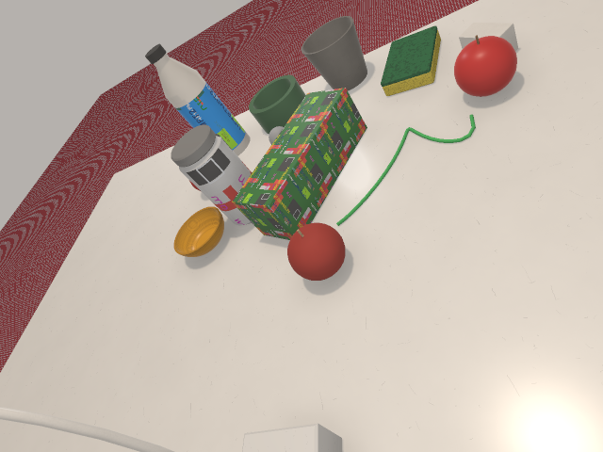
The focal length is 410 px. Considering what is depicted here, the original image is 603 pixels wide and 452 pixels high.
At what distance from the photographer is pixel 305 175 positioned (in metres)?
0.499

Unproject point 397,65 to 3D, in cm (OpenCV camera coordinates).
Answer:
(13.7, -23.1, 59.3)

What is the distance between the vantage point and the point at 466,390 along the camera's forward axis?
0.309m

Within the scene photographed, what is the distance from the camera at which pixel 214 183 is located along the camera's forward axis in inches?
20.63

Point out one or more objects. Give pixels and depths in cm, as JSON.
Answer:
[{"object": "box", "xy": [301, 164], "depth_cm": 49.3}, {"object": "bowl", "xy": [200, 233], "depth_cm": 62.6}, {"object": "cup", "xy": [337, 56], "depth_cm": 61.8}]

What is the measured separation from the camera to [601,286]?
0.305 m

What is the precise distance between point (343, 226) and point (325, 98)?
0.180 meters

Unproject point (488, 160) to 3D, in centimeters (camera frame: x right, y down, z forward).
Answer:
(19.6, -6.8, 43.2)

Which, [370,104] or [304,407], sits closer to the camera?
[304,407]

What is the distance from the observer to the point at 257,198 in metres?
0.482

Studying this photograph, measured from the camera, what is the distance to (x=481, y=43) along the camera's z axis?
0.456m

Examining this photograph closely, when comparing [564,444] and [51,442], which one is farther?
[51,442]

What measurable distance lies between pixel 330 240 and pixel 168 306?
27.7 centimetres

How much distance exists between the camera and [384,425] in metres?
0.324

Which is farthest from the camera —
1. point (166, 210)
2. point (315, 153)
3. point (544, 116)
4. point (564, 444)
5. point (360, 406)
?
point (166, 210)

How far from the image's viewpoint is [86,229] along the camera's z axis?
88.8 centimetres

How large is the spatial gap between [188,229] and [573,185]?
48.7 centimetres

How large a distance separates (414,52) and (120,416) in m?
0.612
